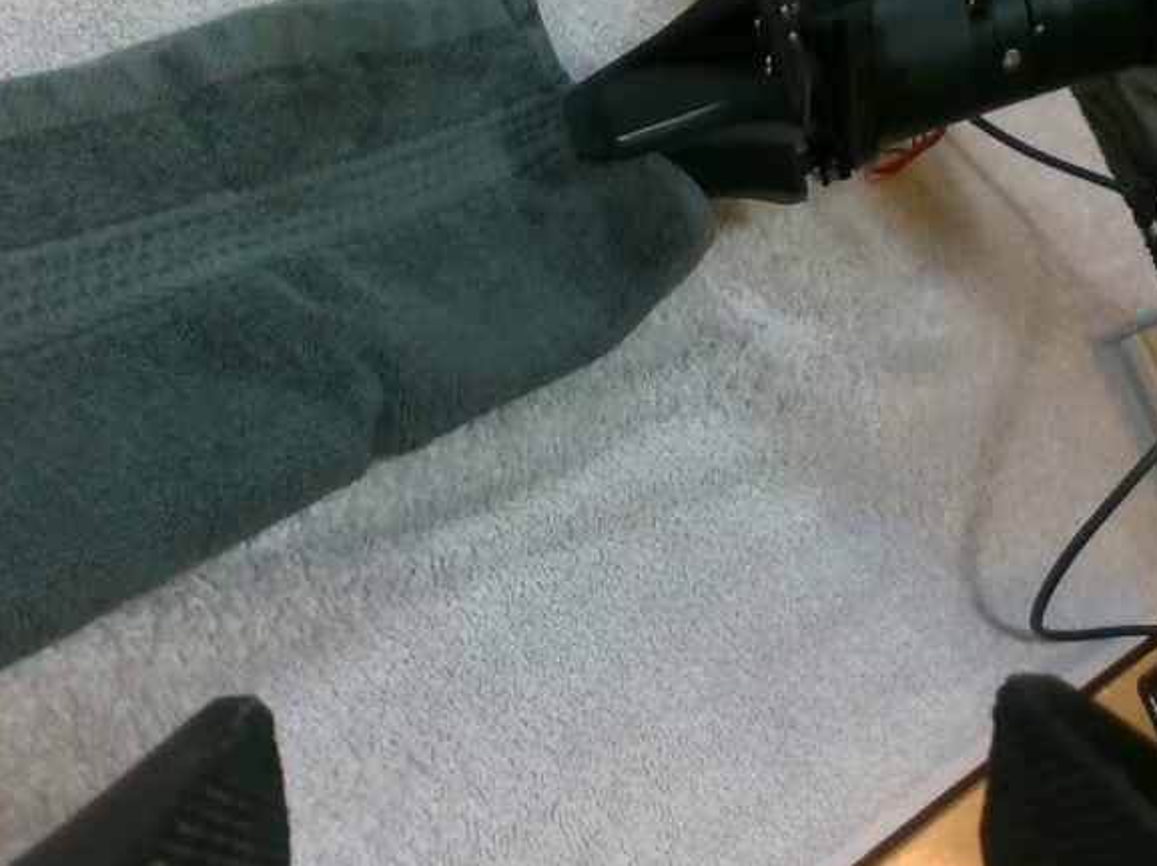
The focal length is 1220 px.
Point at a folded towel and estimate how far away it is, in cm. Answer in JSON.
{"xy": [219, 335], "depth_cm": 33.4}
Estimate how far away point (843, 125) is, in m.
0.361
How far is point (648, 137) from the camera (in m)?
0.357
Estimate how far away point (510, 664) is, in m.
0.352
